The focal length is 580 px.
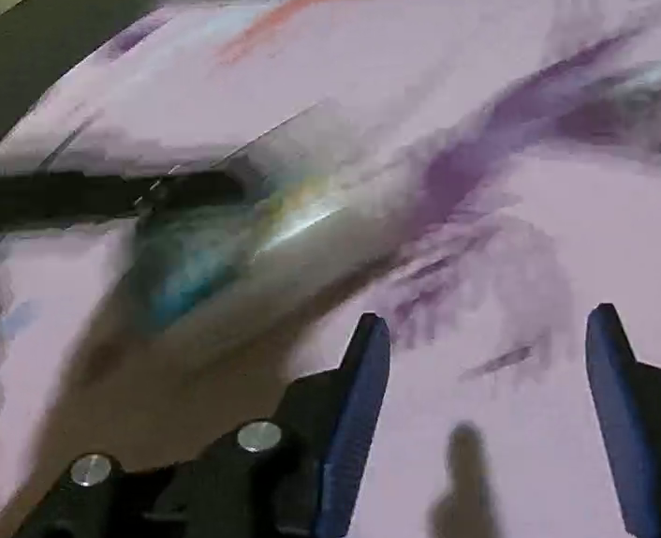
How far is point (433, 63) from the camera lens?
28.9 cm

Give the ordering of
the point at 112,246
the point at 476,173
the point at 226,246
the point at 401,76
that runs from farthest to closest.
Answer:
the point at 112,246 → the point at 401,76 → the point at 476,173 → the point at 226,246

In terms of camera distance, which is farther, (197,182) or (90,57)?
(90,57)

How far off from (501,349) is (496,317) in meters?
0.012

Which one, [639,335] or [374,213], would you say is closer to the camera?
[639,335]

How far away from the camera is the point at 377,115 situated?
28.0cm

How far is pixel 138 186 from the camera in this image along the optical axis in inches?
6.58

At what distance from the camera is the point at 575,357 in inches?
6.23

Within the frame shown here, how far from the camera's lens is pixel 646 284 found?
158 mm

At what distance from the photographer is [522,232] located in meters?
0.194

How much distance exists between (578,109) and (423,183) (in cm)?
7.3

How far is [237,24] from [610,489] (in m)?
0.458

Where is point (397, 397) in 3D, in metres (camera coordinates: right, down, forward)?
(0.020, 0.041, 0.181)

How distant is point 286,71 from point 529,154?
19.9cm

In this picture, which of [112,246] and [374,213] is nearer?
[374,213]

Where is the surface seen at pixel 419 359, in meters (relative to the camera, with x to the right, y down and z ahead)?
(0.028, 0.029, 0.185)

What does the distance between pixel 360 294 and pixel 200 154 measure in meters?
0.172

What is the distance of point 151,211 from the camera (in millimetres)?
179

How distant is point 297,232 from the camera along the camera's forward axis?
0.200 meters

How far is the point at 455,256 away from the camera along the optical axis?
8.00 inches

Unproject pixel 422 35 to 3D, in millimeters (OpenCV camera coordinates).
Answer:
(50, -136, 315)

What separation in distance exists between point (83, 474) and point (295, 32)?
37.9 centimetres

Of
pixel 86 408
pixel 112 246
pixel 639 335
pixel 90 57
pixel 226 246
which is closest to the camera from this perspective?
pixel 639 335
